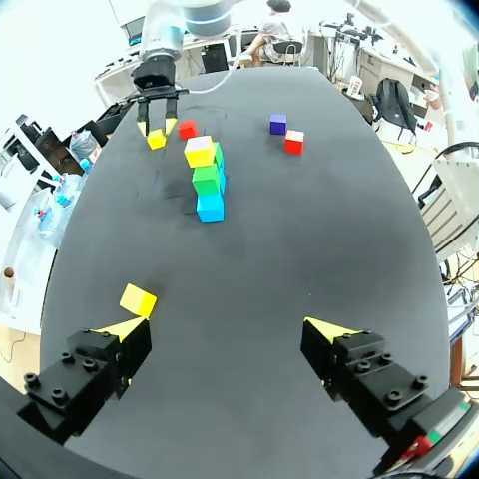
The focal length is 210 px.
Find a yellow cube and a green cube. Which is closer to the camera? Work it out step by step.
Yellow cube: at (139, 301), depth ~ 22.8 cm
Green cube: at (206, 180), depth ~ 25.3 cm
Compare the depths: 22.8 < 25.3
Closer to the camera: yellow cube
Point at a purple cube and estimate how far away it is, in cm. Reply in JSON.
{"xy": [278, 120], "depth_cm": 33.6}
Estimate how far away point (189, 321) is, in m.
0.238
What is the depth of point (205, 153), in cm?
24.2
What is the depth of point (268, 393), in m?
0.185
